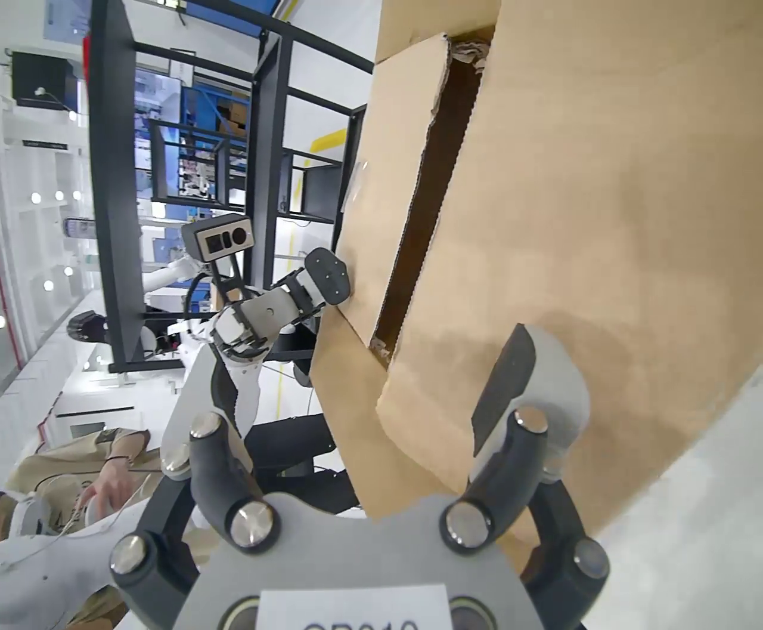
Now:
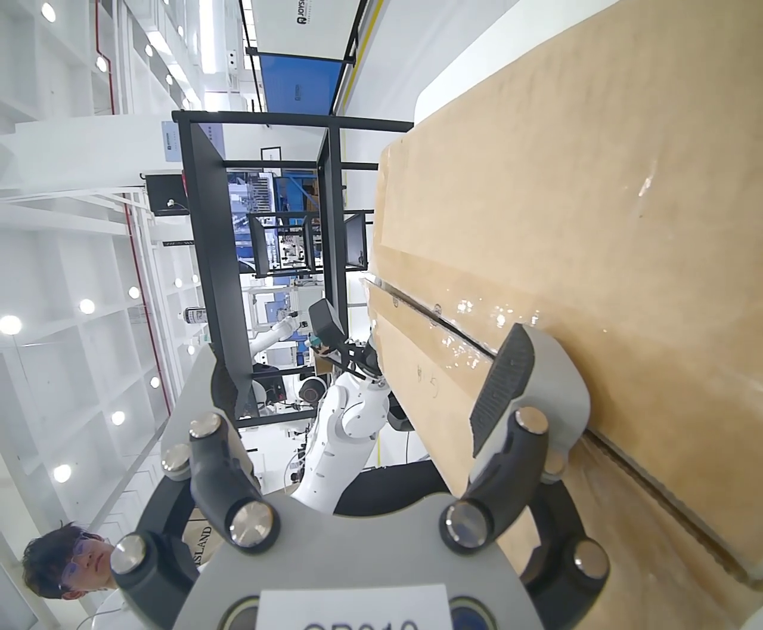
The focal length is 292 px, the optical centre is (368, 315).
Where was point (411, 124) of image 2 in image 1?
[369, 62]
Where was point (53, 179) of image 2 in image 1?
out of view
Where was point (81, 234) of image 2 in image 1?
out of view
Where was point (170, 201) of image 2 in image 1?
[40, 90]
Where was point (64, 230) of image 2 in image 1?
out of view
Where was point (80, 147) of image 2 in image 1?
out of view
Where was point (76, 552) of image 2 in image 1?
out of view
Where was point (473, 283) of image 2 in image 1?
[488, 209]
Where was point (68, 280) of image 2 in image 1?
out of view
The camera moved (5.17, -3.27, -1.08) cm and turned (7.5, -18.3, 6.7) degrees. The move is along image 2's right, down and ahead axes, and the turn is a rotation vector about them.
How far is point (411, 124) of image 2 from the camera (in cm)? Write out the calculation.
Match in image 1: (369, 62)
Lens distortion: too large to triangulate
Depth by eye ≈ 72.4 cm
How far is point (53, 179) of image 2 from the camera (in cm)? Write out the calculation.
Match in image 1: out of view, so can't triangulate
Depth by eye ≈ 262.9 cm
